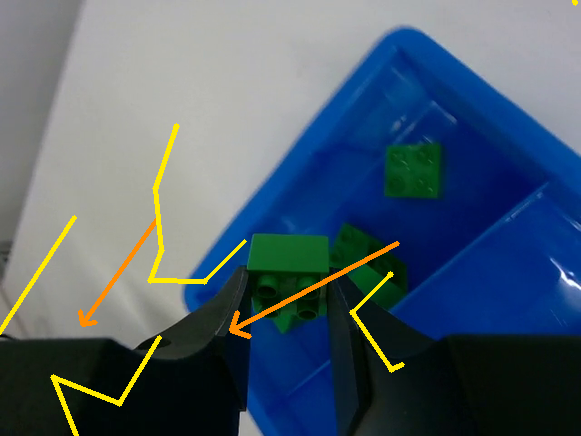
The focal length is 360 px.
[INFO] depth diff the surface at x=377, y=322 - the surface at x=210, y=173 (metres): -0.242
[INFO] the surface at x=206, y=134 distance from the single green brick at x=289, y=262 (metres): 0.237
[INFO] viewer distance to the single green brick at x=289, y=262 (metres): 0.130
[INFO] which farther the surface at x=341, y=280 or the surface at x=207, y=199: surface at x=207, y=199
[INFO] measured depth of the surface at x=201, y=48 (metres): 0.334
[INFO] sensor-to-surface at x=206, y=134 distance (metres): 0.331
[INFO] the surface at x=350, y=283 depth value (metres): 0.118
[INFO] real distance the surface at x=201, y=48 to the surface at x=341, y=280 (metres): 0.299
